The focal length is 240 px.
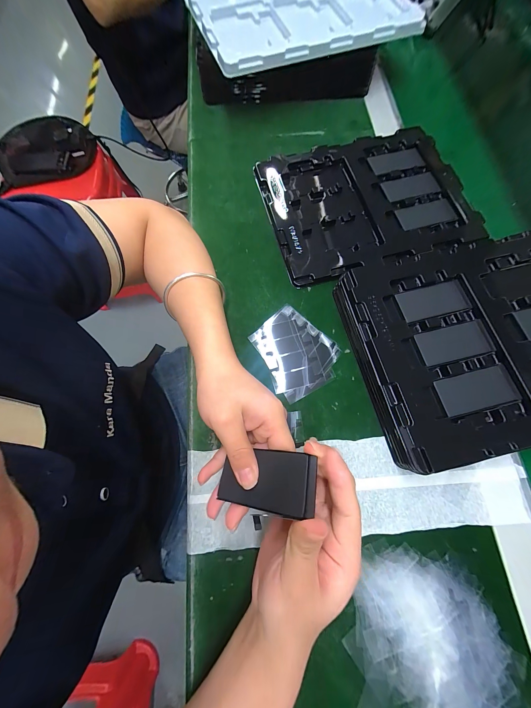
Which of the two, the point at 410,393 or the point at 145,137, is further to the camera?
the point at 145,137

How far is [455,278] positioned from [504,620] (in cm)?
32.8

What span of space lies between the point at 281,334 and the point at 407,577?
269 mm

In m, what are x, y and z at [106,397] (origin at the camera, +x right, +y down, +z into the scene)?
(-0.161, 0.044, 0.244)

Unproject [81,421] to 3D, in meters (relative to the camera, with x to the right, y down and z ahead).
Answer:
(-0.161, 0.059, 0.211)

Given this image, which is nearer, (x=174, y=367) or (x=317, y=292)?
(x=317, y=292)

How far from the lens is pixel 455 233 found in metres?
0.318

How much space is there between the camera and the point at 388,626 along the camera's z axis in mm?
215

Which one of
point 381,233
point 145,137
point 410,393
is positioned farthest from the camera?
point 145,137

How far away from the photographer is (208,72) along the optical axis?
41.4cm

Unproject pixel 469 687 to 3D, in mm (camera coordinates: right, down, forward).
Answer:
(170, 279, 201)

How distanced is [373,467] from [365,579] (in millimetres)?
99

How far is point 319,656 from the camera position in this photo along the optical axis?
0.212m

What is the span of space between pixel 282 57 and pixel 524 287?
46.7cm

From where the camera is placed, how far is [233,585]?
8.92 inches

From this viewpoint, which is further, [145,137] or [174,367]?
[145,137]

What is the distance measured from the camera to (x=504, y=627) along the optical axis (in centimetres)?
21.2

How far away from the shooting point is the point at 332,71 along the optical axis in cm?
44.1

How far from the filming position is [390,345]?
0.249 metres

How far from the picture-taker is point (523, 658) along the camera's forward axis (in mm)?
209

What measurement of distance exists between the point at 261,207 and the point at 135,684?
126.0 cm

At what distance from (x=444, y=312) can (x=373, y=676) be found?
0.345 m

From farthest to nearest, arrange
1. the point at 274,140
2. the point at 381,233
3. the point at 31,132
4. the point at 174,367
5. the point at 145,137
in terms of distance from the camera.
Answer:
1. the point at 145,137
2. the point at 31,132
3. the point at 174,367
4. the point at 274,140
5. the point at 381,233
